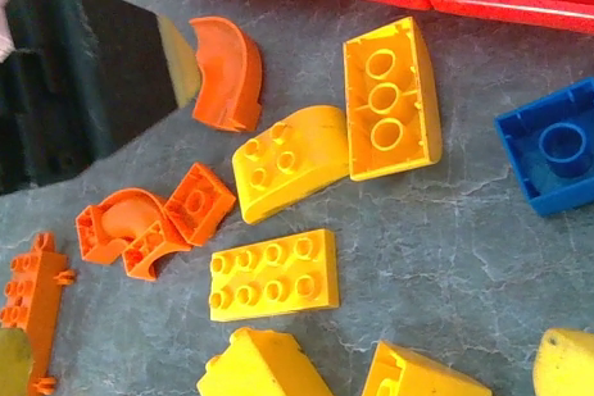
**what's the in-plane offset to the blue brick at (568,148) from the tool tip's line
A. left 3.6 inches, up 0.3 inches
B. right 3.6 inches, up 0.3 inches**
B. right 3.6 inches, up 0.3 inches

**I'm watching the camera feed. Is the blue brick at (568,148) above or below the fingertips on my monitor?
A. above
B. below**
A. above

